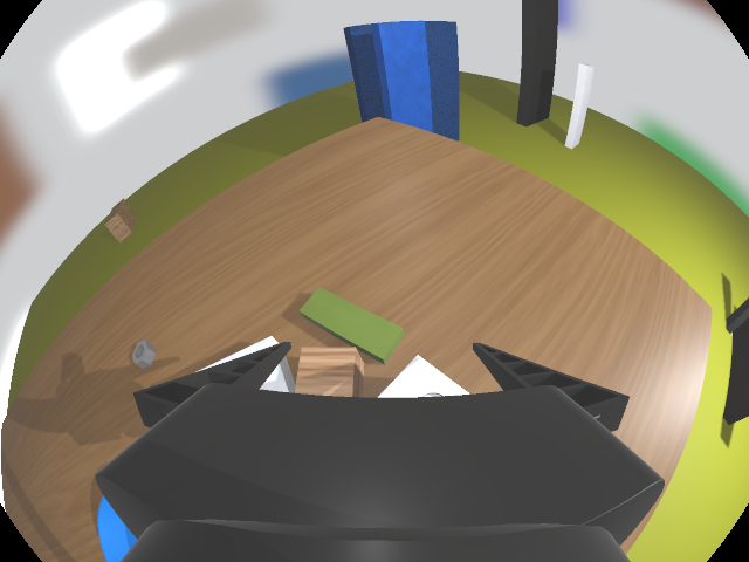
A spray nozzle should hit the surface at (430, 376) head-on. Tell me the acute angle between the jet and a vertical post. 0°
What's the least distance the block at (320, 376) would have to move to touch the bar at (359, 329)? 0.3 inches
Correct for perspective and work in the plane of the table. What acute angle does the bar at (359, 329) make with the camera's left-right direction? 33°
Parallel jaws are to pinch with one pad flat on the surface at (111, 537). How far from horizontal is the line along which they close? 2°
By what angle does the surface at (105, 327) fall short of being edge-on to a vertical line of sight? 90°
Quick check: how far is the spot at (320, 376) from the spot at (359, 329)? 2.5 inches
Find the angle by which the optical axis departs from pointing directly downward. 38°
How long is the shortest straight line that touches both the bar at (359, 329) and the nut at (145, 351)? 8.8 inches
